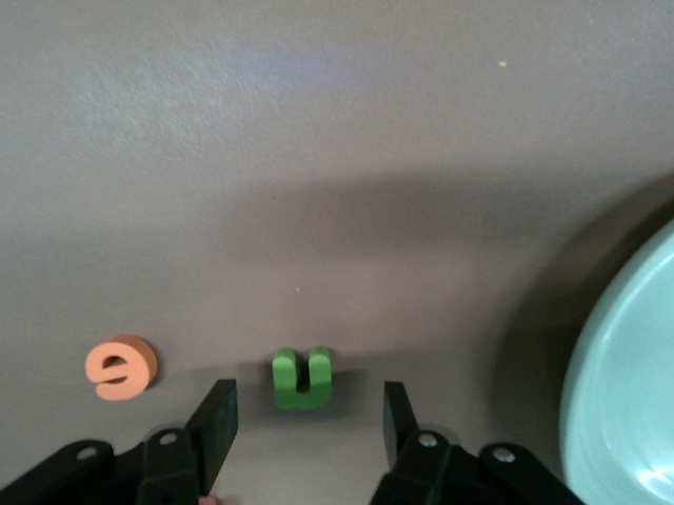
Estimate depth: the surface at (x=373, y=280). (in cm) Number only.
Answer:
16.1
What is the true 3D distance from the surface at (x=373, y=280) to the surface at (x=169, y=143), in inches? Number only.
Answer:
3.6
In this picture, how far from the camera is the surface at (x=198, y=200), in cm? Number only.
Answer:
15.4
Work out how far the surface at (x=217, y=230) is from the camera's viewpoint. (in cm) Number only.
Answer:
15.6
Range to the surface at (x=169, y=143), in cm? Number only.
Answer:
14.9
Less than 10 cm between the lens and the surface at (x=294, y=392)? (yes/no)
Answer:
no
